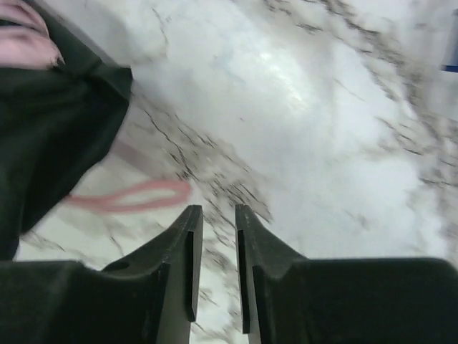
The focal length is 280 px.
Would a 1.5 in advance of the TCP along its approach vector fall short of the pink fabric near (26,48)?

nope

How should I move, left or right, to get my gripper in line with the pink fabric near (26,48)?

I'd say left.

